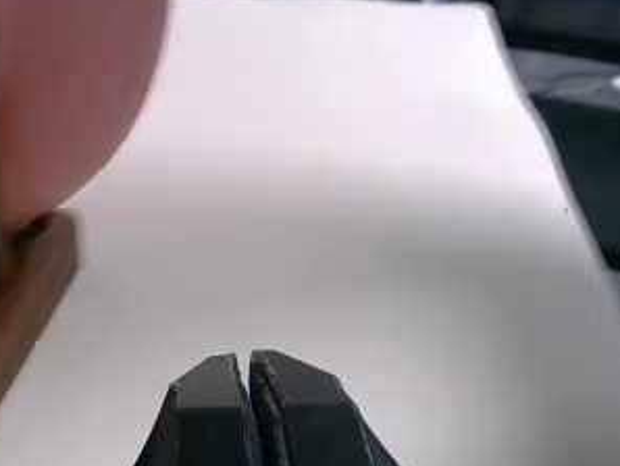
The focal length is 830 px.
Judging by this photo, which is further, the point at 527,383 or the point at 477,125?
the point at 477,125

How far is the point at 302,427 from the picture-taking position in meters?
0.077

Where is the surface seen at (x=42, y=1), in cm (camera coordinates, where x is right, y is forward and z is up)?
(-7.0, 21.4, 6.1)

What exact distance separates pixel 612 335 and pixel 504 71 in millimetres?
269

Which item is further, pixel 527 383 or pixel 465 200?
pixel 465 200

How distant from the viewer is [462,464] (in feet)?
0.756

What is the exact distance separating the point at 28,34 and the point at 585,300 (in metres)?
0.215

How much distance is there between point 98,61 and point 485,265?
17.2cm

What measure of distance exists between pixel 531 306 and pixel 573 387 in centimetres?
4.5

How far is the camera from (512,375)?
10.63 inches

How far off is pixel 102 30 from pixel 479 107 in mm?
292

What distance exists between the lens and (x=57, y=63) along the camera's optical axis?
223 mm

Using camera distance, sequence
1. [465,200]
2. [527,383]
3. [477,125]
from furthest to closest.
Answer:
[477,125], [465,200], [527,383]

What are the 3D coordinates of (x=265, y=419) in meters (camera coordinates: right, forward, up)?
(-0.004, 0.081, -0.018)

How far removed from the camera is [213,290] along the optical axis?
0.290 metres

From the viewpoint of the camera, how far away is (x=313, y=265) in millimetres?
312

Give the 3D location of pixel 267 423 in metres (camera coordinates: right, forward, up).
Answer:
(-0.004, 0.080, -0.019)

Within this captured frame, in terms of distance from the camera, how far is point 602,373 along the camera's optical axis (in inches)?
10.96

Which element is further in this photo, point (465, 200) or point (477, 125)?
point (477, 125)

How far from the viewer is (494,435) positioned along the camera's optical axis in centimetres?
24.3

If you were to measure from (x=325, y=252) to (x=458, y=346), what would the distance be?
2.63 inches

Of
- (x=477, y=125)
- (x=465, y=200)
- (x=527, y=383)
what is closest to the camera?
(x=527, y=383)

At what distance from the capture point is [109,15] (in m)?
0.223
